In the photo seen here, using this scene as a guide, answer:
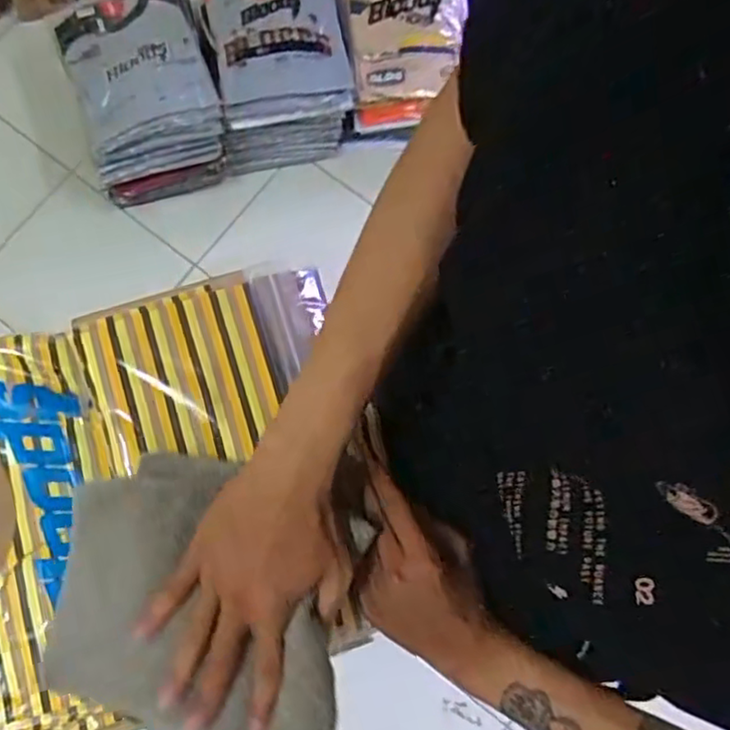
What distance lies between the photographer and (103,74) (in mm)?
1365

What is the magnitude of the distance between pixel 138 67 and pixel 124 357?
1123 mm

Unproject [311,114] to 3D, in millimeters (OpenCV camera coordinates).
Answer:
(-134, -540, 1479)

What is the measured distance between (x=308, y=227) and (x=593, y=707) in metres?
1.358

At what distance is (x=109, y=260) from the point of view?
148.3cm

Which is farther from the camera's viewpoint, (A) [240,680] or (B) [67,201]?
(B) [67,201]

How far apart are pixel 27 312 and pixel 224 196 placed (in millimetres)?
544

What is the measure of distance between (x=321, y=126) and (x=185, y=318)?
1154 millimetres

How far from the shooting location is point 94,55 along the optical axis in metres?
1.384

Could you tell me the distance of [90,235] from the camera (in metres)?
1.475

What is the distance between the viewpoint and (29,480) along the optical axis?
0.440 metres

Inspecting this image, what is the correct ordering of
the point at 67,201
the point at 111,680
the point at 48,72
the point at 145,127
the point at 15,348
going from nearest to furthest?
the point at 111,680 → the point at 15,348 → the point at 145,127 → the point at 67,201 → the point at 48,72

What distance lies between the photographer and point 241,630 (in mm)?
400

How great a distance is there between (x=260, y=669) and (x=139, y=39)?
4.561 feet

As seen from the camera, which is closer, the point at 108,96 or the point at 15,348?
the point at 15,348

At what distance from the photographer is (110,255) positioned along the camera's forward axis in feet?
4.868

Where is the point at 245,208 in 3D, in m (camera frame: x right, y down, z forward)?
(-0.302, -0.373, 1.579)

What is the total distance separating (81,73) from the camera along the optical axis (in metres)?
1.384

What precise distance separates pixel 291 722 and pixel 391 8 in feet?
5.129

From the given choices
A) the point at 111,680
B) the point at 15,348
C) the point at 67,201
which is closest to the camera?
the point at 111,680

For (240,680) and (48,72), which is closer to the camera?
(240,680)

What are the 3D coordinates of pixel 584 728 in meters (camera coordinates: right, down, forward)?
(0.136, 0.234, 0.418)

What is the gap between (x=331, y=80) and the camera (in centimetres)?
143.8
